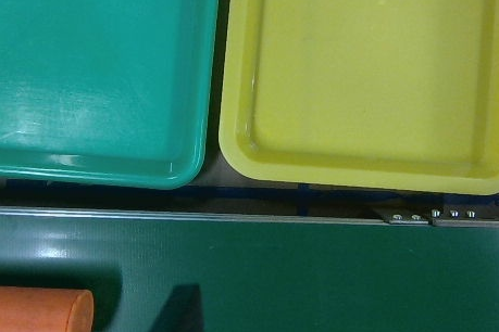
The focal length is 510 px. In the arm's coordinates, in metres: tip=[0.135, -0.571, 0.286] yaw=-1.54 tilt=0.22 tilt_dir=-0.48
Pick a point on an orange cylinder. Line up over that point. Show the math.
Orange cylinder: pixel (11, 322)
Where the gripper would land: (294, 203)
Offset right in the picture ~ -0.196 m
Offset up in the picture ~ -0.066 m
Picture right, in the arm's axes = (cos(yaw), sin(yaw)) = (cos(-1.54), sin(-1.54)) = (0.031, -1.000)
Picture up, in the arm's axes = (-sin(yaw), cos(yaw)) = (1.000, 0.031)
Move = offset right * picture right + offset up * picture up = -0.196 * (0.031, -1.000) + (-0.066) * (1.000, 0.031) = (-0.072, 0.194) m
New position = tip + move = (0.135, -0.571) + (-0.072, 0.194) = (0.063, -0.377) m
Length of the move = sqrt((-0.072)**2 + 0.194**2) = 0.207 m
Already lined up (within 0.02 m)? 0.207 >= 0.02, so no
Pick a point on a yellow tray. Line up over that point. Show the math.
Yellow tray: pixel (381, 35)
Where the gripper would land: (294, 203)
Offset right in the picture ~ 0.080 m
Offset up in the picture ~ 0.148 m
Picture right, in the arm's axes = (cos(yaw), sin(yaw)) = (cos(-1.54), sin(-1.54)) = (0.031, -1.000)
Picture up, in the arm's axes = (-sin(yaw), cos(yaw)) = (1.000, 0.031)
Move = offset right * picture right + offset up * picture up = 0.080 * (0.031, -1.000) + 0.148 * (1.000, 0.031) = (0.150, -0.075) m
New position = tip + move = (0.135, -0.571) + (0.150, -0.075) = (0.285, -0.646) m
Length of the move = sqrt(0.150**2 + (-0.075)**2) = 0.168 m
Already lined up (within 0.02 m)? 0.168 >= 0.02, so no
